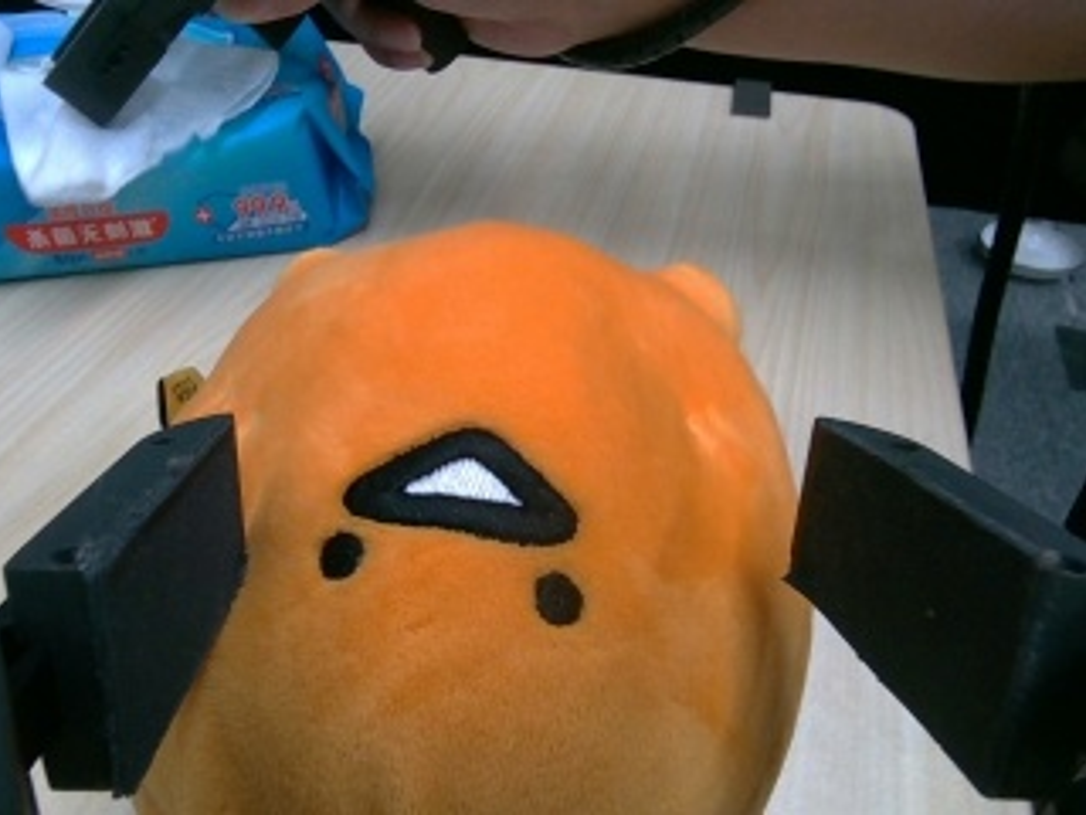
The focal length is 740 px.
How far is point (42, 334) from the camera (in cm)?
27.8
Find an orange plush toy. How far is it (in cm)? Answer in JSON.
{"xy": [510, 643], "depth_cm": 8.1}
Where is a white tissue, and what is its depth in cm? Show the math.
Pixel: (76, 161)
Endpoints: (9, 139), (251, 104)
Size in the image = √((251 − 9)² + (139 − 104)²) = 245 px
Real size ≈ 8.5 cm
Distance from the camera = focal length × real size / size in the image = 740 × 8.5 / 245 = 25.7 cm
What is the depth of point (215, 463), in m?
0.082
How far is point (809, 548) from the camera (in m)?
0.092
